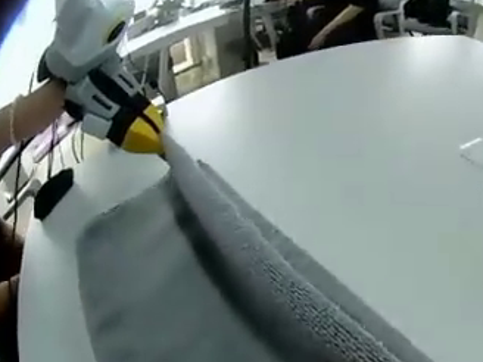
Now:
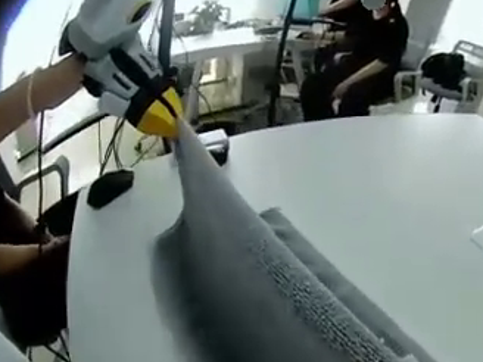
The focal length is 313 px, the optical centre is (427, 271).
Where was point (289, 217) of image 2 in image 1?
[220, 167]
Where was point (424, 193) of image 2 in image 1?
[397, 110]
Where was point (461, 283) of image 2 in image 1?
[449, 212]
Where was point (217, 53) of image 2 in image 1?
[183, 36]
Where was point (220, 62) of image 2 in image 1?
[193, 47]
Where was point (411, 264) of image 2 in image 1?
[374, 195]
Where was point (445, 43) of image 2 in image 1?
out of view
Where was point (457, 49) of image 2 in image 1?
out of view
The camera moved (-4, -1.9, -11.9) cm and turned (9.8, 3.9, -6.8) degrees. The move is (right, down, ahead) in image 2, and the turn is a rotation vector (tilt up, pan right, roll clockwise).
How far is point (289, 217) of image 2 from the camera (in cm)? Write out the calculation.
Same point in image 1: (220, 167)
Lens distortion: too large to triangulate
Depth by eye ≈ 38.8 cm
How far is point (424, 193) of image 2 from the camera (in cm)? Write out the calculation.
Same point in image 1: (397, 110)
Lens distortion: too large to triangulate
Depth by eye ≈ 52.7 cm
